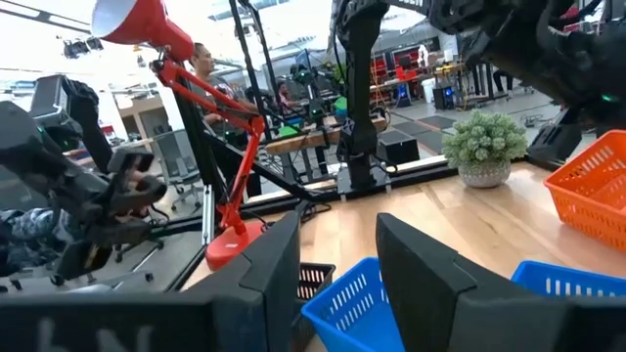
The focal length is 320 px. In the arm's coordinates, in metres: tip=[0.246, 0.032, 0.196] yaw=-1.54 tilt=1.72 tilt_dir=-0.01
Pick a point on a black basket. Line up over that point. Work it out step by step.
Black basket: pixel (316, 273)
Going straight down, the gripper lands: below the image
Gap right in the image ≈ -0.048 m
Gap up in the image ≈ 0.274 m
Image right, in the arm's axes = (cos(yaw), sin(yaw)) = (cos(-1.54), sin(-1.54)) = (0.031, -1.000)
Image up, in the arm's axes = (-sin(yaw), cos(yaw)) = (1.000, 0.031)
Move = gap right × image right + gap up × image up = -0.048 × (0.031, -1.000) + 0.274 × (1.000, 0.031) = (0.273, 0.056) m
New position = tip + move = (0.246, 0.032) + (0.273, 0.056) = (0.519, 0.088) m
Distance to move = √(0.273² + 0.056²) = 0.279 m
Lined up before moving (within 0.02 m)? 0.279 ≥ 0.02, so no
